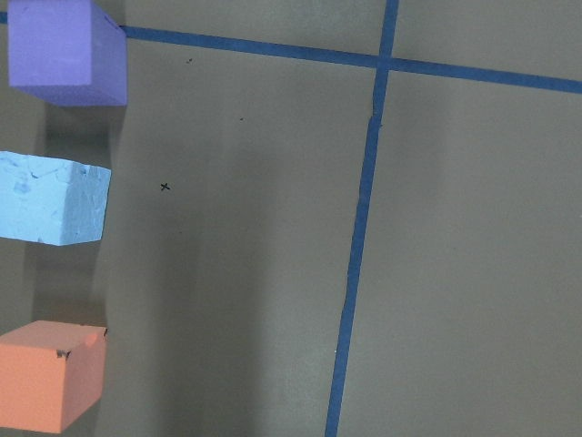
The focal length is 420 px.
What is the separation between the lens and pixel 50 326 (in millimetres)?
344

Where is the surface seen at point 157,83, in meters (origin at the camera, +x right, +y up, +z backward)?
(-0.111, 0.111, -0.348)

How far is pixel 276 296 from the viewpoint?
1.146 feet

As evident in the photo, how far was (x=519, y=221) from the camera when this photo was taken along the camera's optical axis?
13.49 inches

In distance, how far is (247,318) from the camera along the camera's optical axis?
1.149 ft

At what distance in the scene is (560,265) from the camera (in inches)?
13.49

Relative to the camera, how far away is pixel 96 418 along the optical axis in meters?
0.356

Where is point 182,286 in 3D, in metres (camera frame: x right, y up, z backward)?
(-0.092, -0.058, -0.351)

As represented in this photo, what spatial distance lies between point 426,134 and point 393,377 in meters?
0.202

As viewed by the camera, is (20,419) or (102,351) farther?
(102,351)

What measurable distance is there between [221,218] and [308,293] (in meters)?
0.095

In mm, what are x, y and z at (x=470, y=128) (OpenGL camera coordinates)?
(145, 72, -342)

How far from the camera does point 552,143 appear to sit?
0.341 metres

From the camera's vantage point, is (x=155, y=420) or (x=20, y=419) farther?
(x=155, y=420)

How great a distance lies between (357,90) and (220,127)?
0.117 metres

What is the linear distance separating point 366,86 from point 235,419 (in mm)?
297

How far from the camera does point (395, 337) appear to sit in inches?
13.68

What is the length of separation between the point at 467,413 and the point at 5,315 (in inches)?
15.66

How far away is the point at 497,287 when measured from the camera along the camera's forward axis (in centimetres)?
34.4

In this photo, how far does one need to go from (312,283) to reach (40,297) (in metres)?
0.230
